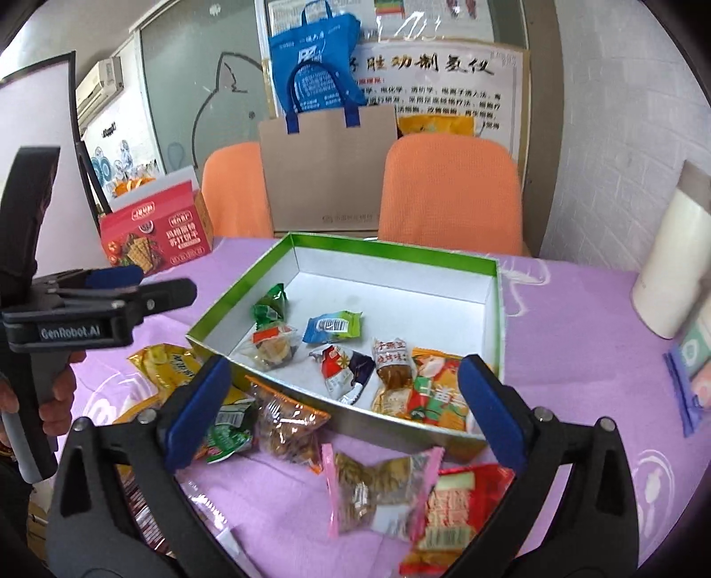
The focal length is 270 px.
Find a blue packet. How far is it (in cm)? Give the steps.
Pixel: (332, 326)
Edges: (304, 332), (361, 322)
Apparent span = √((361 - 304)² + (332 - 322)²) = 58 px
Physical span ≈ 6.2 cm
Depth = focal length × physical span / apparent span = 270 × 6.2 / 58 = 28.9 cm
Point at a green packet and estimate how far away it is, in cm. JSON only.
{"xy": [269, 305], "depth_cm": 31.0}
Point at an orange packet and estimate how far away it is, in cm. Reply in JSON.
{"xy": [438, 391], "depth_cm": 20.5}
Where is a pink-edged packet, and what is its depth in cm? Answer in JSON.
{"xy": [382, 493], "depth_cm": 13.2}
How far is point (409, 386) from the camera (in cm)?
23.2
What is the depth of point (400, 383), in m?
0.231
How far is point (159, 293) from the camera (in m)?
0.126
